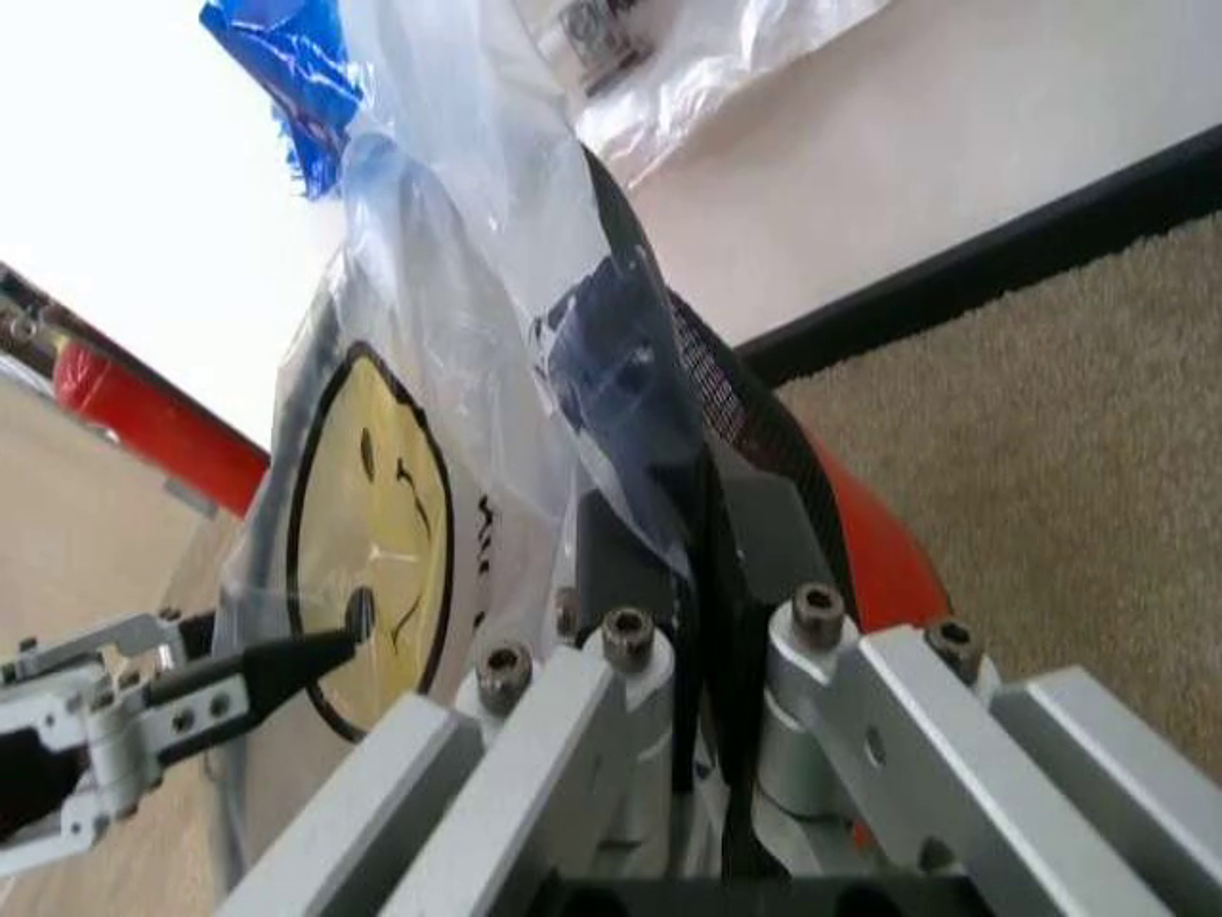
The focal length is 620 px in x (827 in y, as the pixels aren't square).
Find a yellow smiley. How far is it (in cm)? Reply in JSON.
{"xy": [371, 516], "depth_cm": 22.9}
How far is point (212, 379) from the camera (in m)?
0.752
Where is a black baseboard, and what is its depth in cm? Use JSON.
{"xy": [1173, 186], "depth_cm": 38.7}
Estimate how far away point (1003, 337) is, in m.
0.454
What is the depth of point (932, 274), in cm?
46.2
